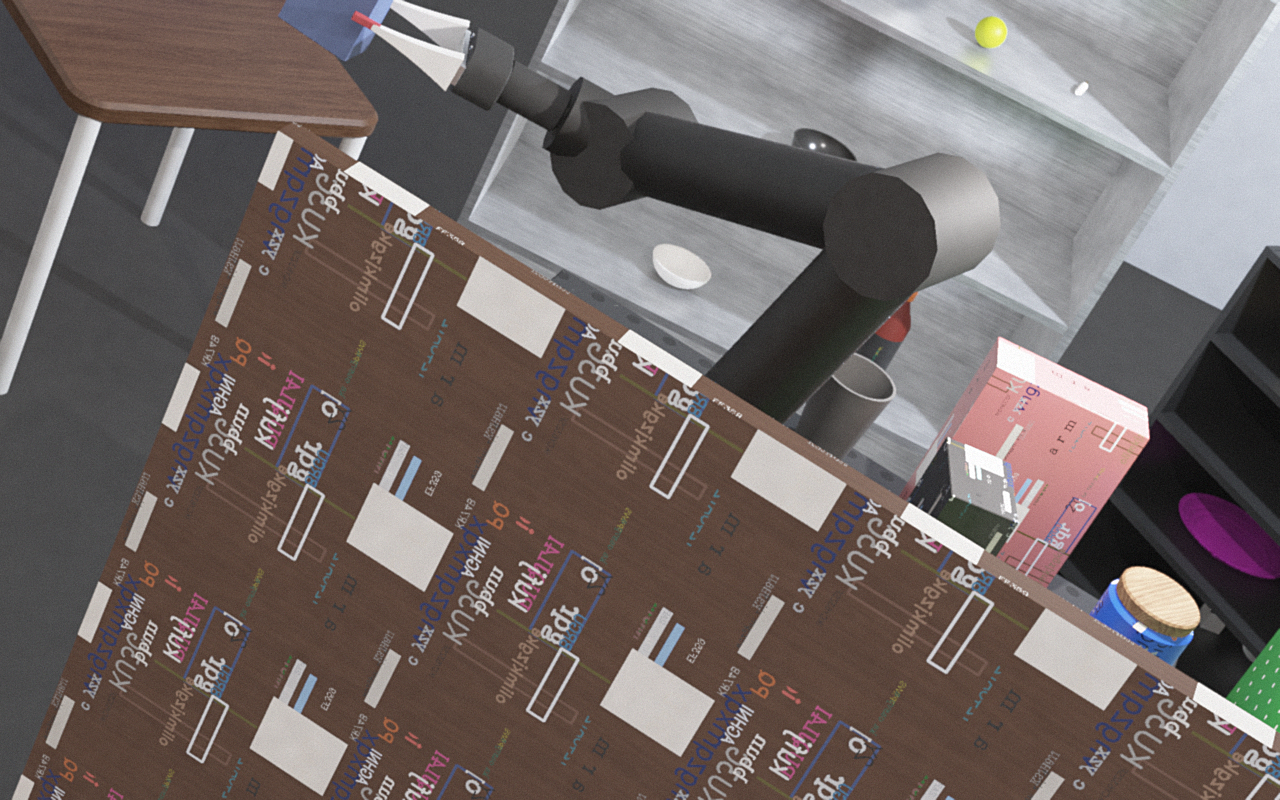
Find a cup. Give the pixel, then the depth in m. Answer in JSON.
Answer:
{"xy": [846, 406], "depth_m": 2.237}

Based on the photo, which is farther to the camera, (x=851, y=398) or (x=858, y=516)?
(x=851, y=398)

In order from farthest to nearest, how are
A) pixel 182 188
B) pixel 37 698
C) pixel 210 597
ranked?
pixel 182 188 → pixel 37 698 → pixel 210 597

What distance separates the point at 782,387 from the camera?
74.91 inches

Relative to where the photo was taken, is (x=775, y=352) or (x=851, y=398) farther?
(x=851, y=398)

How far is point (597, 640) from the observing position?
1.423 metres

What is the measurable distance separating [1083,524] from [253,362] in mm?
1037

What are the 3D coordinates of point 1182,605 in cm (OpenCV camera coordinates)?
(49.9, 18.9, 210.3)

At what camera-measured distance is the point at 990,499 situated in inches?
79.30

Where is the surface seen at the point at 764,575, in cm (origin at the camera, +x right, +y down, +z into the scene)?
(7.4, 10.4, 136.2)

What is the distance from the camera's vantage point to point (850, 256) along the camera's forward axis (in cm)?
180.9

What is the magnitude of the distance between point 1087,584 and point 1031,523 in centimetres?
126.3

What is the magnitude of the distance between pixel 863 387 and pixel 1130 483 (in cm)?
122.9

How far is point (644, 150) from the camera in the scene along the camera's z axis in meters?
2.088

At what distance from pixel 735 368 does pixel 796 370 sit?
0.189 ft

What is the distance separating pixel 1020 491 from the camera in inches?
86.80

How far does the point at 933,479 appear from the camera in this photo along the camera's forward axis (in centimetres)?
205.9

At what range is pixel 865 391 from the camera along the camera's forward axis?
2.300m
